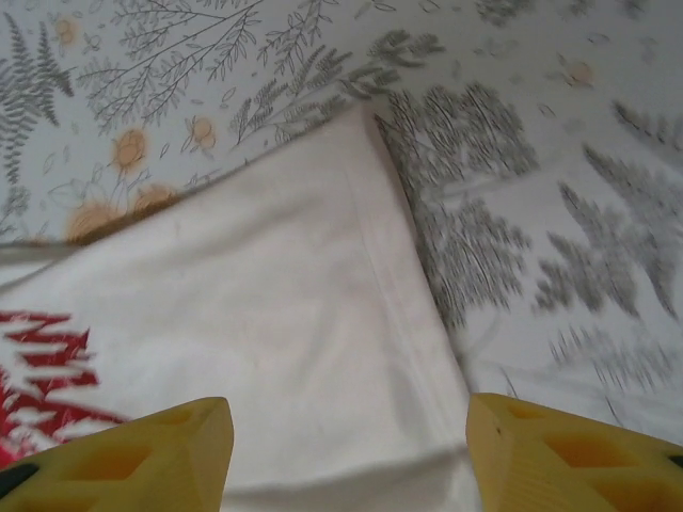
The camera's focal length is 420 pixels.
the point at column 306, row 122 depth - 0.199 metres
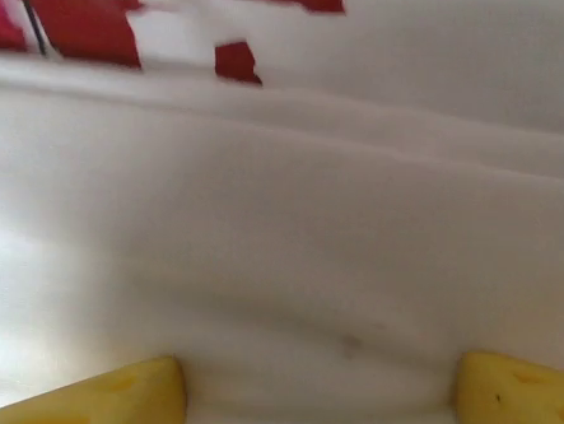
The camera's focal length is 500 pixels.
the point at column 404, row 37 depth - 0.083 metres
